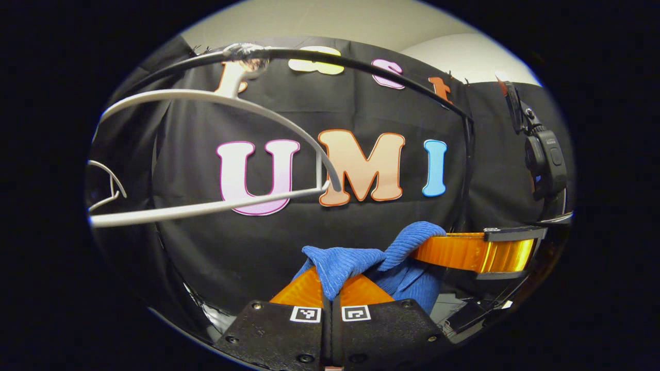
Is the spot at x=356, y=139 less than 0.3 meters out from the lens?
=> nope
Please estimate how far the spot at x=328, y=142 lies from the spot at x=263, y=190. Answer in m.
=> 0.298 meters
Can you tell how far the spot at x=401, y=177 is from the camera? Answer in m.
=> 0.615 meters
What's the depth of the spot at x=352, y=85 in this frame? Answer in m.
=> 0.537 meters
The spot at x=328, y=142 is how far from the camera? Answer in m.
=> 0.549 meters
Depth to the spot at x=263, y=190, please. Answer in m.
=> 0.542 meters
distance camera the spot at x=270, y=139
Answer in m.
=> 0.539 meters
